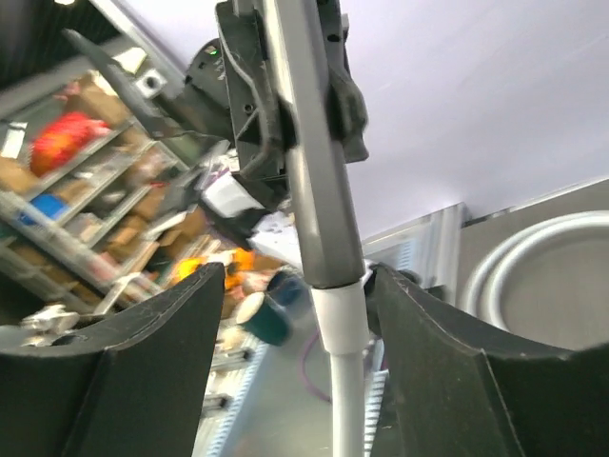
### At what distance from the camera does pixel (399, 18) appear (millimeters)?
554 mm

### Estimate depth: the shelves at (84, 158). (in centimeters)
265.2 cm

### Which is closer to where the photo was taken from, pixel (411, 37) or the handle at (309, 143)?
the handle at (309, 143)

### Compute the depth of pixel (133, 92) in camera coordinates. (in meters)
0.685 m

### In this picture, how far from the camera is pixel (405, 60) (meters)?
0.592 m

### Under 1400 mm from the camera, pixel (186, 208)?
yes

